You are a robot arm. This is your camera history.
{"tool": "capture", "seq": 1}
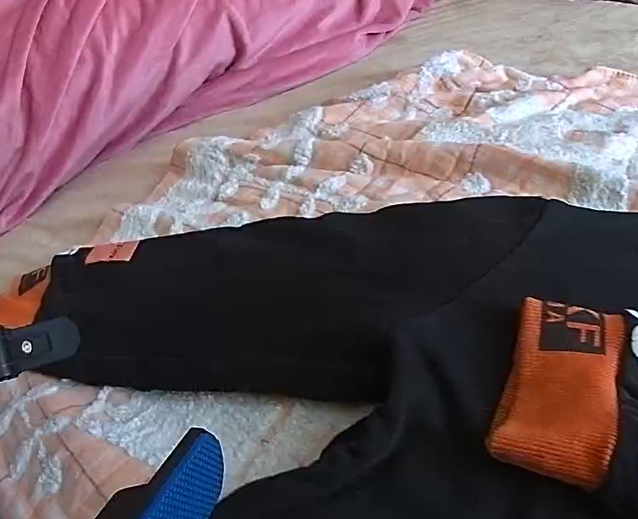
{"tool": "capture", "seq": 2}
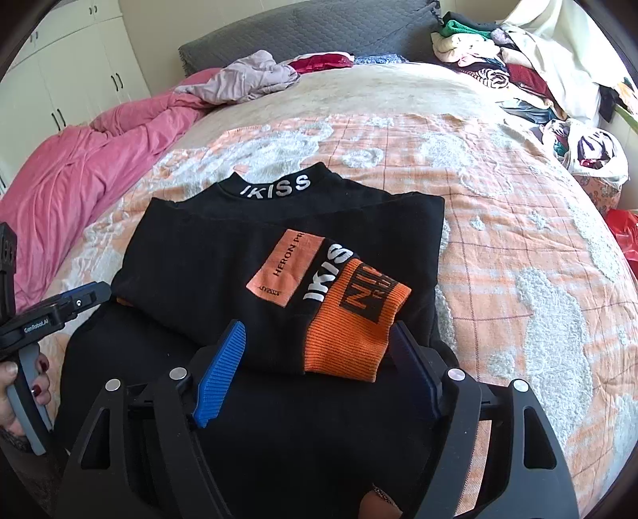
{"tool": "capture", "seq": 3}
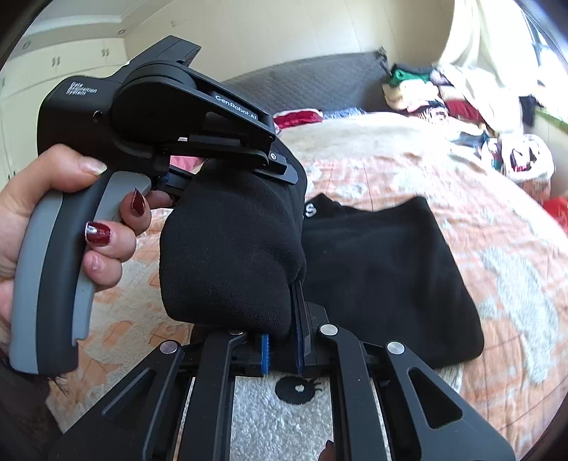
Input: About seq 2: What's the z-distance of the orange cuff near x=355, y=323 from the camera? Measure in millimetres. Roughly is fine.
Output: 163 millimeters
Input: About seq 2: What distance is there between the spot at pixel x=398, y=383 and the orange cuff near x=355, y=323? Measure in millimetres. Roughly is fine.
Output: 51 millimeters
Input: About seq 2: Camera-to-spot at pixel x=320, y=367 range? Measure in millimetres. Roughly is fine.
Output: 150 millimeters
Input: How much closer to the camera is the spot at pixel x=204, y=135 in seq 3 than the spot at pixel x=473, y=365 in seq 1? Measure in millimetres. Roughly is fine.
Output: 121 millimeters
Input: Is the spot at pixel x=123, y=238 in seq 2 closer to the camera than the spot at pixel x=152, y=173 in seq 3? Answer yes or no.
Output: No
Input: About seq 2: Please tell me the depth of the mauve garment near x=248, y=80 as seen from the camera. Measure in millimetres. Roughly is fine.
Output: 814 millimeters
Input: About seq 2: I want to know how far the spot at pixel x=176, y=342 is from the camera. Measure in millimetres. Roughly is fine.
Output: 181 millimeters
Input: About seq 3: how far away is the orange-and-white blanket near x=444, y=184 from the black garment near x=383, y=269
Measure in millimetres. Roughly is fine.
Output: 276 millimeters
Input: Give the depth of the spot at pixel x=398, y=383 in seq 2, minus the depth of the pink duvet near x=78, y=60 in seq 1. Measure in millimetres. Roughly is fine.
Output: -326 millimeters
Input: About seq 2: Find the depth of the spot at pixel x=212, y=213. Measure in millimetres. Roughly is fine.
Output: 286 millimeters
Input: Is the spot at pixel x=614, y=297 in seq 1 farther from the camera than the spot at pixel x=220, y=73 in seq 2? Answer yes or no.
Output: No
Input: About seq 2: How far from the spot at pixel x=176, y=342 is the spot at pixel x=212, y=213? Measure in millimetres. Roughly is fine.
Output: 169 millimeters
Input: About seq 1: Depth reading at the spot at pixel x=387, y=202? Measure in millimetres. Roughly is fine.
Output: 351 millimeters
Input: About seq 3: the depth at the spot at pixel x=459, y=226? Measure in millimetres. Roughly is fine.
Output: 220 millimeters
